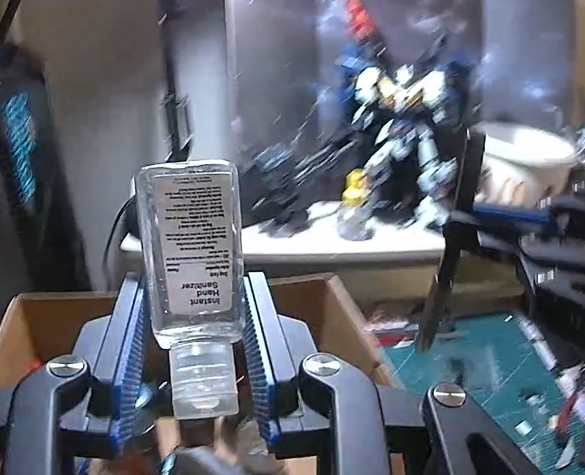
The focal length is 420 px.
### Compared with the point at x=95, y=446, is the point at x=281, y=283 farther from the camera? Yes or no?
yes

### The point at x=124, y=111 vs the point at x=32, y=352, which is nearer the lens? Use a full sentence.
Comparing the point at x=124, y=111 and the point at x=32, y=352, the smaller distance from the camera belongs to the point at x=32, y=352.

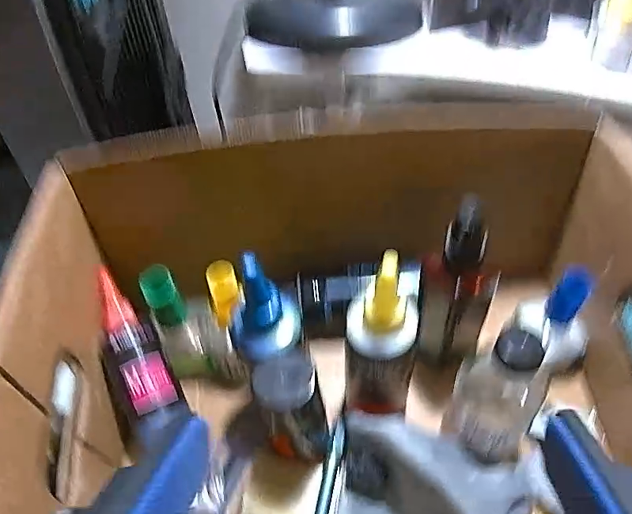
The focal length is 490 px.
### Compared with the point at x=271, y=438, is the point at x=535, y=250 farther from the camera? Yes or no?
yes

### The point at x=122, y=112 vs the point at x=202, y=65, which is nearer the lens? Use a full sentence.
Comparing the point at x=122, y=112 and the point at x=202, y=65, the smaller distance from the camera belongs to the point at x=122, y=112.

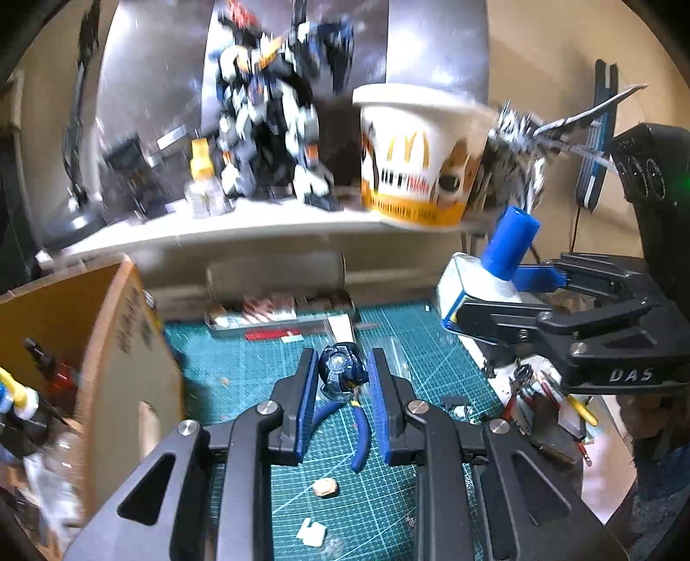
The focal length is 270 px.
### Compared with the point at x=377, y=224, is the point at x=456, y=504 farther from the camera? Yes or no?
no

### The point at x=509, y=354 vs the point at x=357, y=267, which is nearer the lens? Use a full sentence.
Comparing the point at x=509, y=354 and the point at x=357, y=267, the smaller distance from the camera belongs to the point at x=509, y=354.

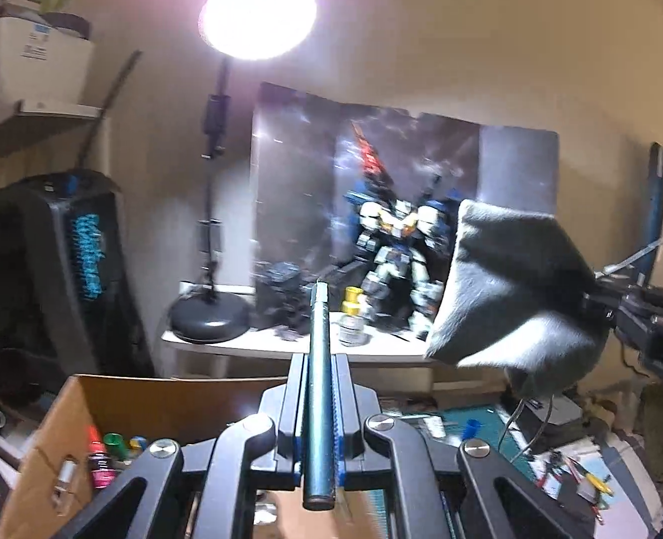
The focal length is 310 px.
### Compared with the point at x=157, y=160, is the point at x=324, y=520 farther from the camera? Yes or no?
no

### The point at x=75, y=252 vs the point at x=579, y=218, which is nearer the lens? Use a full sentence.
Comparing the point at x=75, y=252 and the point at x=579, y=218, the smaller distance from the camera belongs to the point at x=75, y=252.

